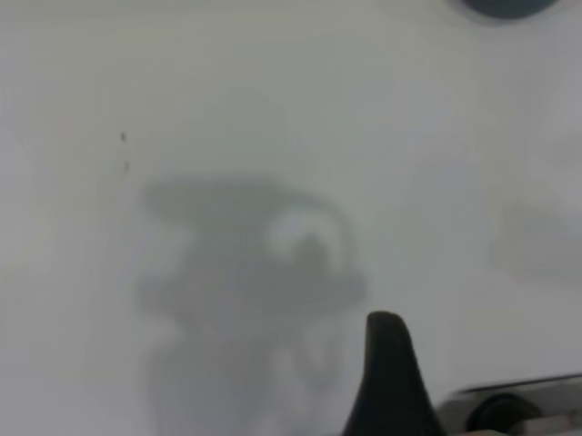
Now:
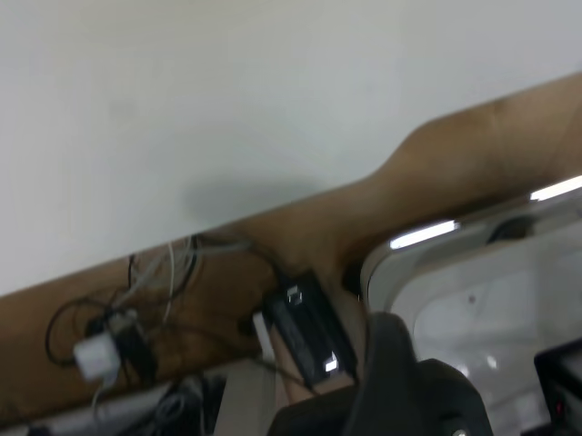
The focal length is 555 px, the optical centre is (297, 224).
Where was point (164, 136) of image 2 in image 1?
[214, 343]
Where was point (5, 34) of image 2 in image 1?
[88, 218]
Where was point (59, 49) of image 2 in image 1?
[136, 243]
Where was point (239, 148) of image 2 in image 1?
[283, 369]
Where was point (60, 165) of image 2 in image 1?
[107, 350]
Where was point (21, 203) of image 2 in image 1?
[59, 379]
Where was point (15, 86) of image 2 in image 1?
[85, 268]
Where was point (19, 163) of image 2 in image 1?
[68, 341]
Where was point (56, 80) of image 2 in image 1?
[126, 270]
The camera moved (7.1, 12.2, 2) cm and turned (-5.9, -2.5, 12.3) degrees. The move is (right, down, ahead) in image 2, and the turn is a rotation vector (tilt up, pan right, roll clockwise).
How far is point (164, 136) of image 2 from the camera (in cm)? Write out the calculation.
In image 1: (214, 343)
Lens distortion: small
Without the rotation = (214, 343) rotated by (5.9, 2.5, -12.3) degrees = (260, 296)
Shift in y = 296 - 136 = 160 px
Pixels from centre = 296 - 224 = 72 px
Depth = (focal length * move down - pixels from centre * move ahead) / shift = (555 * 12.2 - 72 * 2) / 160 = (6771 - 144) / 160 = 6627 / 160 = 41.4 cm
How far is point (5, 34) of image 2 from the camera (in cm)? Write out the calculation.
In image 1: (88, 218)
Lens distortion: small
Without the rotation = (88, 218) rotated by (5.9, 2.5, -12.3) degrees = (112, 203)
Shift in y = 203 - 34 = 169 px
Pixels from centre = 203 - 224 = -21 px
Depth = (focal length * move down - pixels from centre * move ahead) / shift = (555 * 12.2 - (-21) * 2) / 169 = (6771 - (-42)) / 169 = 6813 / 169 = 40.3 cm
